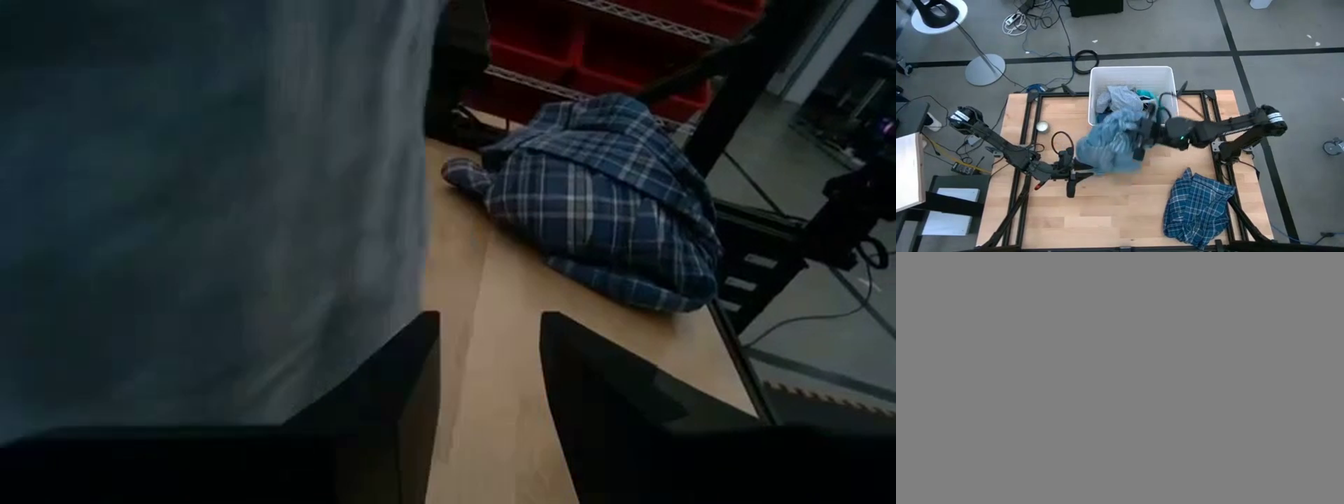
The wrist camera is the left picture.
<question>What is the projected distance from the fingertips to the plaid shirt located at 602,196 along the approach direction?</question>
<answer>34.1 cm.</answer>
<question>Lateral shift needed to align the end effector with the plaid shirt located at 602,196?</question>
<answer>Right by 13.7 cm.</answer>
